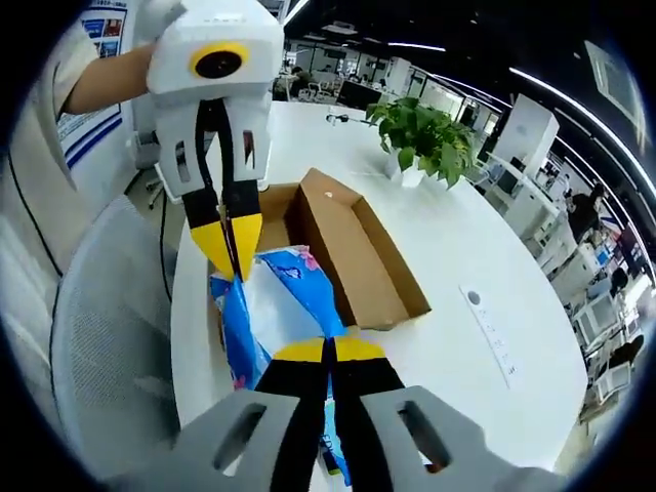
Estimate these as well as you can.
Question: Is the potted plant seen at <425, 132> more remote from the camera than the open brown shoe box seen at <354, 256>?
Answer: Yep

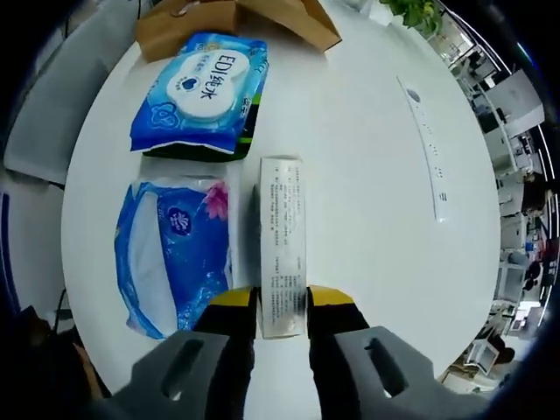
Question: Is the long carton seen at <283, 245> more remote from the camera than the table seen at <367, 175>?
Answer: Nope

